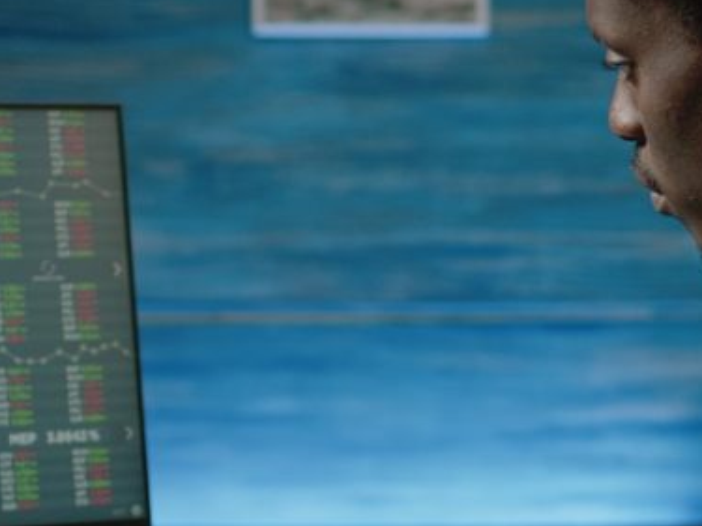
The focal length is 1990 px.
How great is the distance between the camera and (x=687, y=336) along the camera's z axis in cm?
362

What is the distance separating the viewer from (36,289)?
178cm

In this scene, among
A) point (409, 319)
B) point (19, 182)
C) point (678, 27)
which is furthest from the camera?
point (409, 319)

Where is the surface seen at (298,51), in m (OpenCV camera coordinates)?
(-0.10, -0.38, 3.61)

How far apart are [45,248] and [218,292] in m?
1.84

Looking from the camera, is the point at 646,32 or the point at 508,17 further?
the point at 508,17

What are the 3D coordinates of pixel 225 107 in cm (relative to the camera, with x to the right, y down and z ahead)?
(-23, -28, 361)

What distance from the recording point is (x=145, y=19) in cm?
362

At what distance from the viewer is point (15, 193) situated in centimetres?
179

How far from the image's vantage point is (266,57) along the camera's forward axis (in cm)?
361

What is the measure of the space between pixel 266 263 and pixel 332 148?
9.4 inches

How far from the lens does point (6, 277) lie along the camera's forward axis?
1.77 meters

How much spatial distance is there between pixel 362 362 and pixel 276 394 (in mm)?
168

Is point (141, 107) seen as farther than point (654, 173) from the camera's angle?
Yes

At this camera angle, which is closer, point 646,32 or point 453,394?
point 646,32

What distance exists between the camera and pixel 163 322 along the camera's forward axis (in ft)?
11.9

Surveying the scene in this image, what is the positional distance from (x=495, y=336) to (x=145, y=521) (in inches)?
74.5

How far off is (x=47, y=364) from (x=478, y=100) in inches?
76.8

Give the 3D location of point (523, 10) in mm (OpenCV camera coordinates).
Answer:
(310, -456, 3621)

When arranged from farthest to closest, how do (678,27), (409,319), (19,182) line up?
(409,319) → (19,182) → (678,27)

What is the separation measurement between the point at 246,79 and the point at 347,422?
65cm

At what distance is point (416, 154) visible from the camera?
3615 millimetres

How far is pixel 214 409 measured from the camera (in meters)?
3.63
